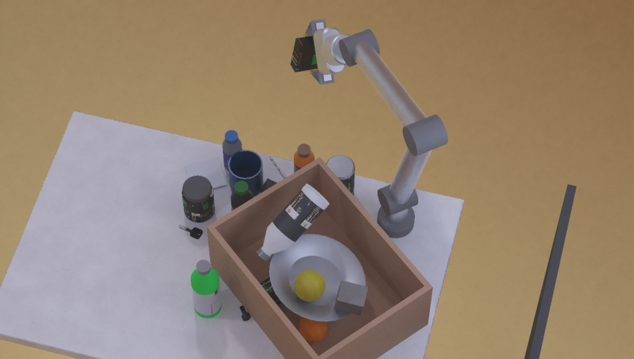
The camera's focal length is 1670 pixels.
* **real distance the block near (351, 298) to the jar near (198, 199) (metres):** 0.4
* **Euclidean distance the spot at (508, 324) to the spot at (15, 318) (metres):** 1.5
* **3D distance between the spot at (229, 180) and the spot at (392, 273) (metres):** 0.4
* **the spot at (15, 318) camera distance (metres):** 3.6
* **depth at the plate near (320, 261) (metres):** 3.6
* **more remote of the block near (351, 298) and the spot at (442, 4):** spot at (442, 4)
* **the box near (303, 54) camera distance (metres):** 3.9
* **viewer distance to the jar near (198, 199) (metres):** 3.7
